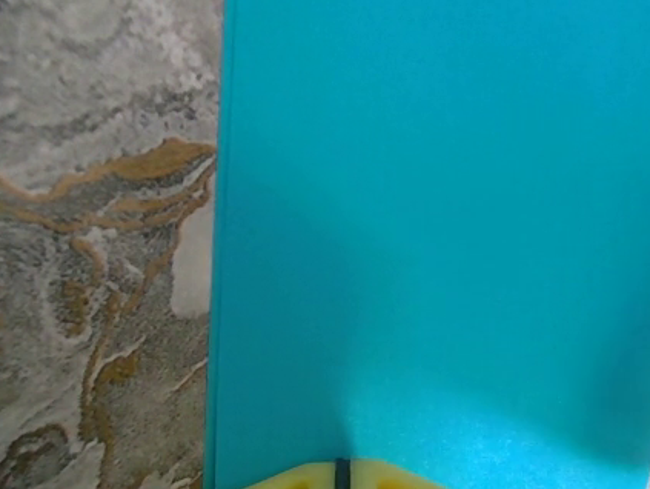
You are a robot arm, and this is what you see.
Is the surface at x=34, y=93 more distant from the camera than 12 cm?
no
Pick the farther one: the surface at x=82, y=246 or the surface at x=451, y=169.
That's the surface at x=451, y=169.
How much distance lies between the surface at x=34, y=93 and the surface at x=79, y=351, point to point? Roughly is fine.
Close to 3 cm.
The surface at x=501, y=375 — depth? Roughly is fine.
Its depth is about 11 cm.
